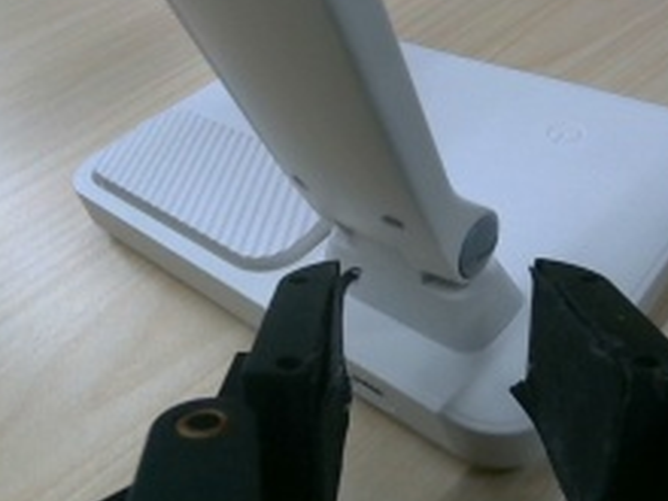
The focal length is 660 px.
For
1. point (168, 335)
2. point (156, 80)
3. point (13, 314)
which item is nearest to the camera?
point (168, 335)

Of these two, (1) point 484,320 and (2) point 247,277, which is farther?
(2) point 247,277

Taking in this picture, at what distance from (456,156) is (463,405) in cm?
8.3

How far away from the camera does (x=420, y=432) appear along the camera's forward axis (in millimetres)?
143

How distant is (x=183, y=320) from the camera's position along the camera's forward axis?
18.6 centimetres

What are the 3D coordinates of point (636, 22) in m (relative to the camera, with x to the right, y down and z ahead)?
(0.116, -0.087, 0.245)

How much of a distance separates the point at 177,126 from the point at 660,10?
7.34 inches

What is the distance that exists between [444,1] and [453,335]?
200mm

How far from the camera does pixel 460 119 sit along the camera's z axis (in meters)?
0.201

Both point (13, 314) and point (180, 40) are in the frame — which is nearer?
point (13, 314)

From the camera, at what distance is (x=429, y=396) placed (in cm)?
13.1

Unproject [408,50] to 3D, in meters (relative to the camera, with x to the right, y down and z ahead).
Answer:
(0.027, -0.072, 0.239)

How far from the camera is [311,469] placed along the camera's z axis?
74 mm

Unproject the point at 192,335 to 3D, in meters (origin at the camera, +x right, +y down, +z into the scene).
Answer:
(-0.038, 0.023, 0.181)

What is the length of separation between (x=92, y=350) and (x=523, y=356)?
4.63 inches

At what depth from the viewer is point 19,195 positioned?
25.0cm

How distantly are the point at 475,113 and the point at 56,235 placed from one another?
0.470 feet

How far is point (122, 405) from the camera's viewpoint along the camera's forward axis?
0.555ft

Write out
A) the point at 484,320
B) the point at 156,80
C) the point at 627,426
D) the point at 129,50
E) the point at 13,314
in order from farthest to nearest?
the point at 129,50 > the point at 156,80 > the point at 13,314 > the point at 484,320 > the point at 627,426

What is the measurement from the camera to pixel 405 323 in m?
0.139

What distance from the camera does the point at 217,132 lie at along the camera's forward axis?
20.9cm

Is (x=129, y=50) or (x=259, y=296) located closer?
(x=259, y=296)

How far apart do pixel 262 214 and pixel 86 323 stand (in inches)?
2.49
